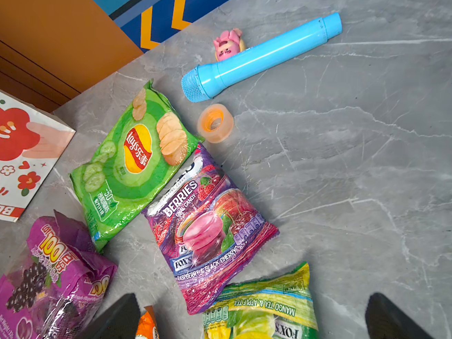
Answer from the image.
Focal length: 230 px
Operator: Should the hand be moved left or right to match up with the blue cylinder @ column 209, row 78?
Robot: left
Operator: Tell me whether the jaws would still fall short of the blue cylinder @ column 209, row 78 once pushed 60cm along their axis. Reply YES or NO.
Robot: NO
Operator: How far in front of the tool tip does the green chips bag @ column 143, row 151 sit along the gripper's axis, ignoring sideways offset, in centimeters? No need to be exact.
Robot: 29cm
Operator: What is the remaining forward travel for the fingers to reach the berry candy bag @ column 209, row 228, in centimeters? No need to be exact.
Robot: 15cm
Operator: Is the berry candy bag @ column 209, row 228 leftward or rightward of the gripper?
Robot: left
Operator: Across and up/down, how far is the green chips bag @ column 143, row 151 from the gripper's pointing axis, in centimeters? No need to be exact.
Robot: left 17cm, down 5cm
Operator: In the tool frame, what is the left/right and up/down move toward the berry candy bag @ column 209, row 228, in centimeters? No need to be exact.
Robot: left 5cm, down 9cm
